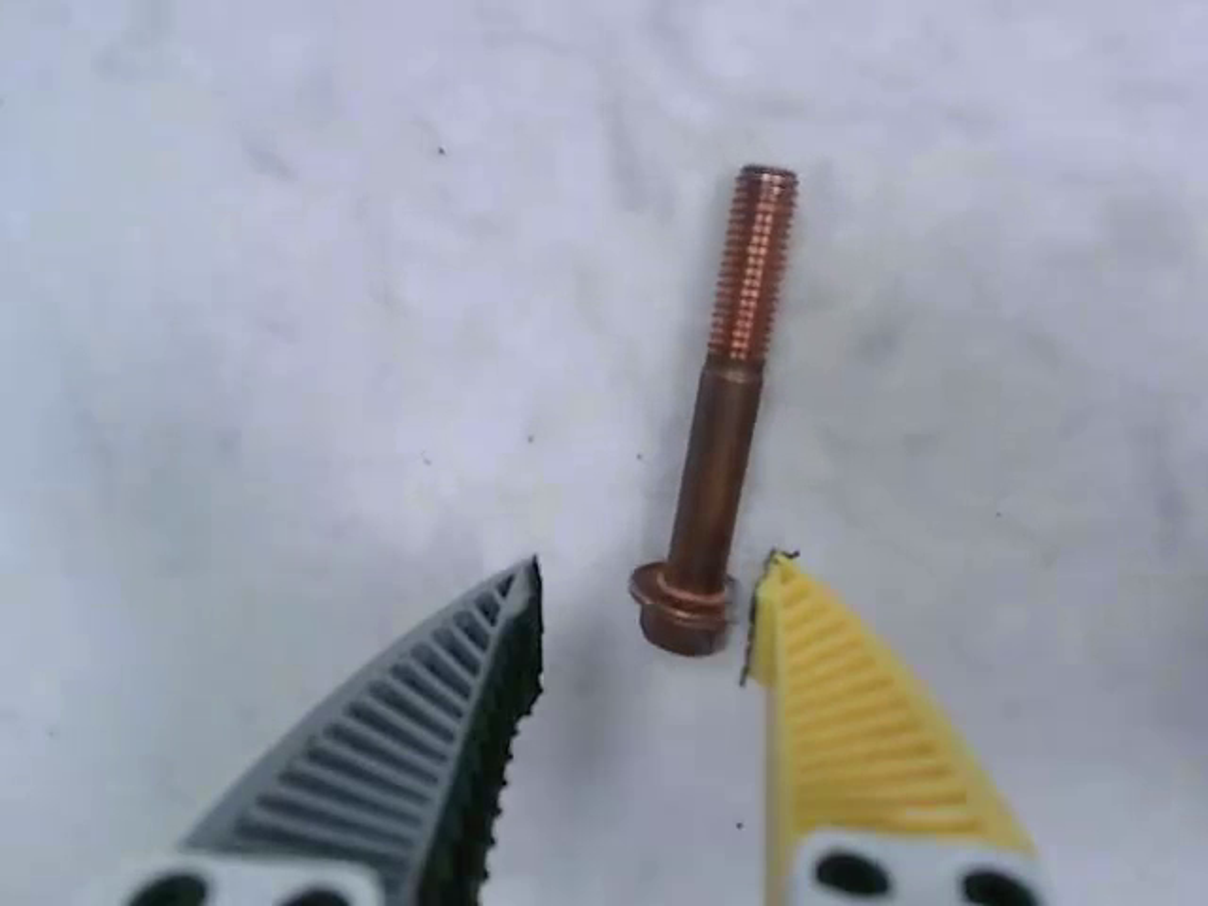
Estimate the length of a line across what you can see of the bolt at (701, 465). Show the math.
True size ≈ 7.1 cm
Opposite edges: (671, 651), (750, 167)
Size in pixels = √((750 − 671)² + (651 − 167)²) = 490 px
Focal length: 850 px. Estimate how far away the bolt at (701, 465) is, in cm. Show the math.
Depth = focal length × true size / size in pixels = 850 × 7.1 / 490 = 12.3 cm
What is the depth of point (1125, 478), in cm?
12.8
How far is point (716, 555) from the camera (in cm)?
12.8
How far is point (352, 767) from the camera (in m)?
0.090
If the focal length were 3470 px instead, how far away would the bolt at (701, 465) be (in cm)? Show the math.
Depth = focal length × true size / size in pixels = 3470 × 7.1 / 490 = 50.3 cm
